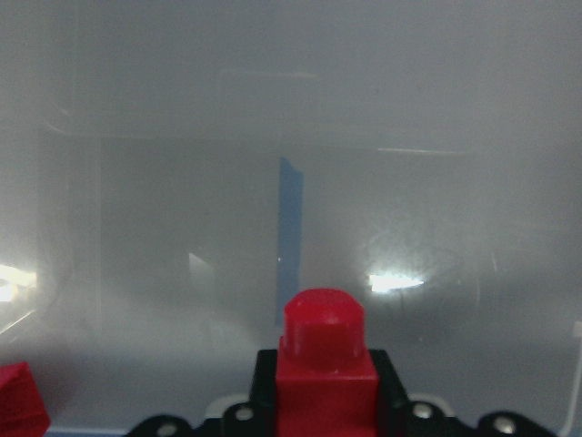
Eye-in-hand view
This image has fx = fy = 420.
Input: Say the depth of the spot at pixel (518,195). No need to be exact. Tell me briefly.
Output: Close to 0.18 m.
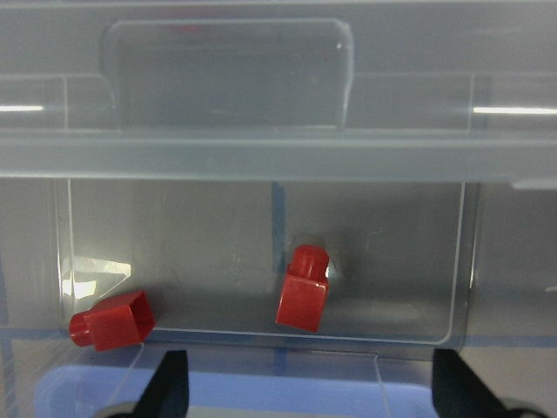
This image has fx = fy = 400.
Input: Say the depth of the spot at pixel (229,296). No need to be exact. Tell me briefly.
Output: Close to 0.33 m.
